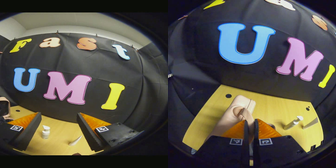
Compute the norm of the vector from the point at [63, 76] to the point at [85, 121]. Report lengths in centimeters. Roughly is fine. Don't use digits.
=> Fifty-five centimetres.
the point at [63, 76] further from lens than the point at [85, 121]
Return a boolean.
=> True
What's the depth of the point at [101, 65] in this frame? Report lengths in centimeters. Roughly is fine. Don't use digits.
=> Sixty-three centimetres.
Check whether the distance from the camera to the point at [97, 63] is below 30 centimetres. Return a boolean.
=> False
Give an estimate of the distance between the point at [10, 57] and the point at [17, 105]. Report lengths in centimeters. Roughly is fine. Don't use digits.
=> Eighty-one centimetres.
Estimate how far from the lens the point at [75, 61] is. Report lengths in centimeters. Roughly is fine. Don't use digits.
=> Sixty-one centimetres.
What's the camera depth reading for the point at [10, 57]? Report lengths in centimeters. Roughly is fine. Don't use digits.
=> Forty-eight centimetres.
From this vantage point, how far off is the point at [17, 105]? Report lengths in centimeters. Roughly is fine. Don't use digits.
=> Fifty-four centimetres.
